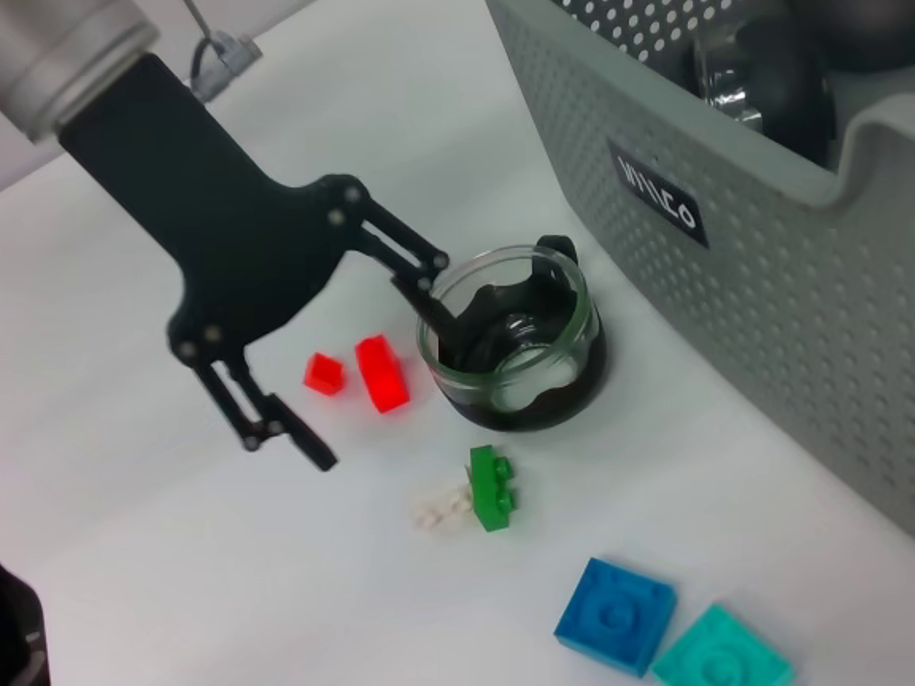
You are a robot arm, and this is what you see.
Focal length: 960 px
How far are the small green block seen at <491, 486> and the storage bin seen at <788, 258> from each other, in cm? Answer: 15.8 cm
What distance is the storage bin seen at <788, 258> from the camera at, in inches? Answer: 10.4 in
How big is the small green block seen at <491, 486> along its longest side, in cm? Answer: 3.4 cm
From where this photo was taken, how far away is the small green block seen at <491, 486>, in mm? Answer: 377 mm
